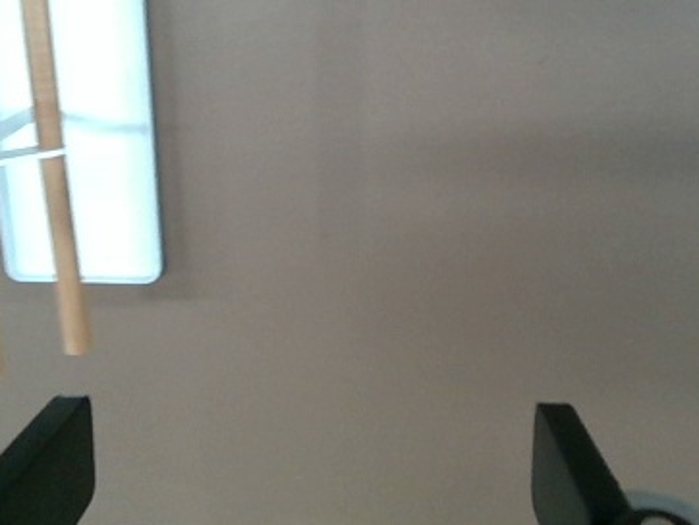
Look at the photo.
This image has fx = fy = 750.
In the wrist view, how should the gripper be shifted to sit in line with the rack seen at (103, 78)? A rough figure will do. left by 15 centimeters / up by 9 centimeters
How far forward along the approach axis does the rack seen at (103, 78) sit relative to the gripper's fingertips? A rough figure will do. 32 centimeters
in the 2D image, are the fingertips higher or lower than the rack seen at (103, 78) lower
